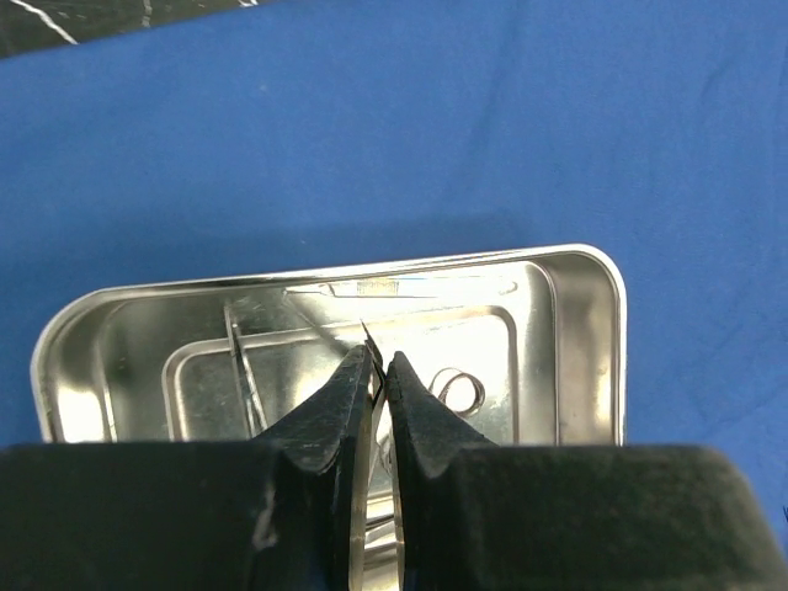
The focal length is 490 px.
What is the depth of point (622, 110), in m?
0.259
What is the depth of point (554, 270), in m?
0.246
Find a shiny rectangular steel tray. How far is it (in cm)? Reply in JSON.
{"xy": [515, 333], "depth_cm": 25.6}
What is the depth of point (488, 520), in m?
0.031
